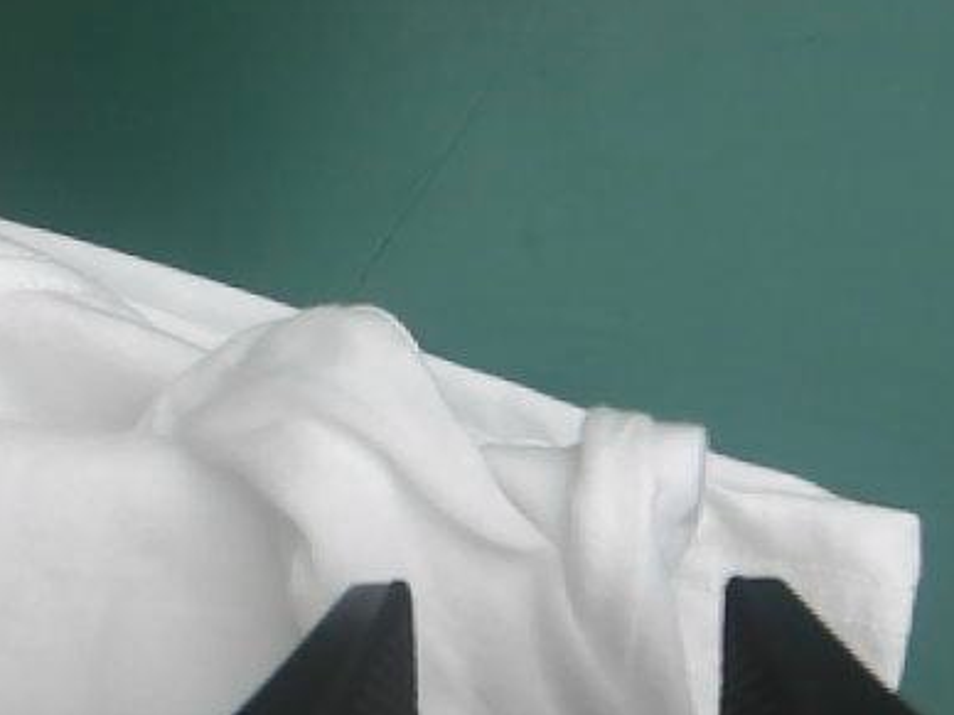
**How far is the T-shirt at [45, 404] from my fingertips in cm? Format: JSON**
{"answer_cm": 10.2}

